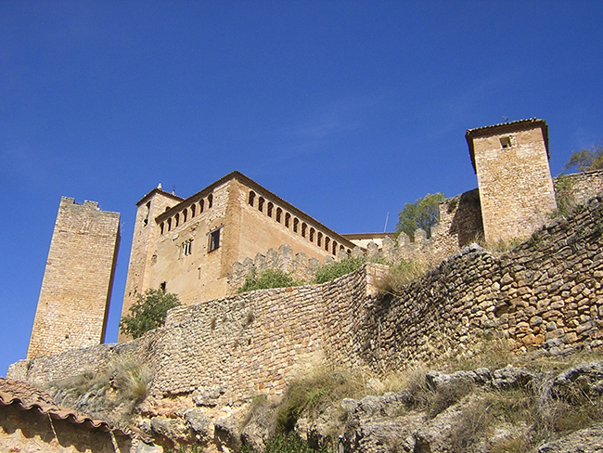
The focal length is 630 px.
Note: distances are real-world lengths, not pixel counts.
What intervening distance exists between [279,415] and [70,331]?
2346 centimetres

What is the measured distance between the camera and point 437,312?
10.7m

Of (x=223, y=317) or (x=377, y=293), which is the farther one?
(x=223, y=317)

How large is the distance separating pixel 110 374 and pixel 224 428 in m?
6.61

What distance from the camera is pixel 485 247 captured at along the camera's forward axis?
38.3ft

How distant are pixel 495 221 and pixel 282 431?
44.9 ft

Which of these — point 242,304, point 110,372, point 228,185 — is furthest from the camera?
point 228,185

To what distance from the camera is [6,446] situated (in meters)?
10.7

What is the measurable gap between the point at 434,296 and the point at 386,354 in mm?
1573

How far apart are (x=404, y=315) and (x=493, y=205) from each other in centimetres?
1245

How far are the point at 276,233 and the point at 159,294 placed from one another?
6.19 metres

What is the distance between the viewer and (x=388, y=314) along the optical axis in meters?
12.0

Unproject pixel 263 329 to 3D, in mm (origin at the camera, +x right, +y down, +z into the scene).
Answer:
(-894, 2439, 14883)

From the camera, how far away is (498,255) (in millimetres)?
10031

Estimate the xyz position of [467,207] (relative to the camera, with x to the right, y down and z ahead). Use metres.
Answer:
(6.63, -0.76, 25.06)

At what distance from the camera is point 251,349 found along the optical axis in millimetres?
14875

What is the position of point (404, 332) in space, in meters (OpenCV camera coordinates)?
(1.89, 1.94, 11.41)

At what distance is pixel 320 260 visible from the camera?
31.5 m

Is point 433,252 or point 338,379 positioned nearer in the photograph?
point 338,379

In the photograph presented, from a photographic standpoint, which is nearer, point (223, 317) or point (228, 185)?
point (223, 317)

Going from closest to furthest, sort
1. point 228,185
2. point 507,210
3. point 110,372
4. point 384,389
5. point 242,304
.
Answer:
point 384,389 → point 242,304 → point 110,372 → point 507,210 → point 228,185

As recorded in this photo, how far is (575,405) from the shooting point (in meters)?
6.77

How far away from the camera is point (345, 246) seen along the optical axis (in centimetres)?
3441
